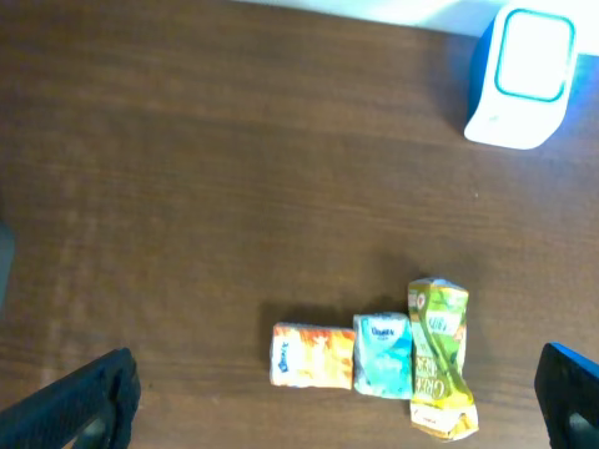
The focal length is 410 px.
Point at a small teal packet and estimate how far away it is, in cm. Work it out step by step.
Location: (382, 351)
Endpoints: (382, 313), (382, 397)
Size in pixels = 397 - 313 = 84 px
True size ~ 7.4 cm
Depth = focal length * true size / size in pixels = 410 * 7.4 / 84 = 36.1 cm
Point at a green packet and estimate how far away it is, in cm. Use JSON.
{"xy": [443, 404], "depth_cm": 34.8}
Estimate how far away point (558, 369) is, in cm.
8.4
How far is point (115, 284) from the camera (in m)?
0.388
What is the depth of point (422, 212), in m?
0.436
